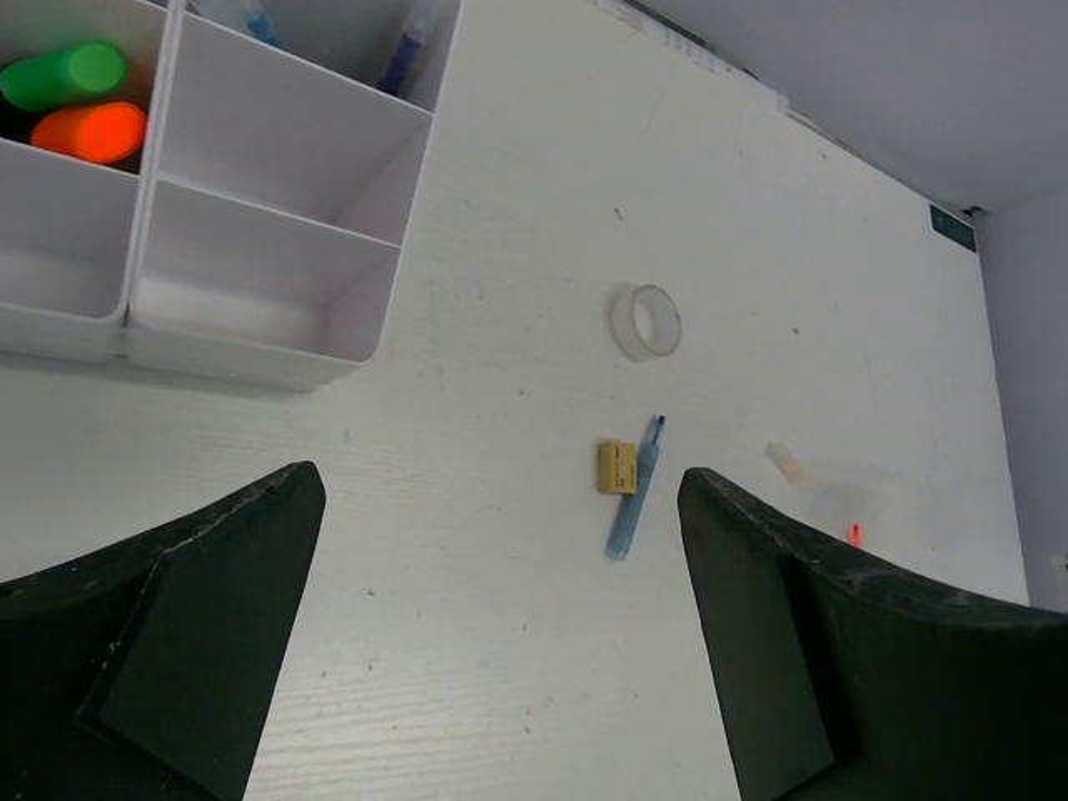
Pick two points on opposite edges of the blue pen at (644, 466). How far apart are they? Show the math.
Real size ≈ 10.4 cm
Opposite edges: (614, 557), (661, 416)
Size in the image = √((661 - 614)² + (557 - 416)²) = 149 px
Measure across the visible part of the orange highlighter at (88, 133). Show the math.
Real size ≈ 1.7 cm
Opposite edges: (85, 108), (92, 161)
Size in the image = √((92 - 85)² + (161 - 108)²) = 53 px
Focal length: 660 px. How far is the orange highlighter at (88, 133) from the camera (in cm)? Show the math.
Depth = focal length × real size / size in the image = 660 × 1.7 / 53 = 21.2 cm
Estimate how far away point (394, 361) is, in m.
0.360
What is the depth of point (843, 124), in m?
0.693
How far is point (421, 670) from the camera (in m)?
0.340
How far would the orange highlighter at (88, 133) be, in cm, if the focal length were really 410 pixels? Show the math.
Depth = focal length × real size / size in the image = 410 × 1.7 / 53 = 13.2 cm
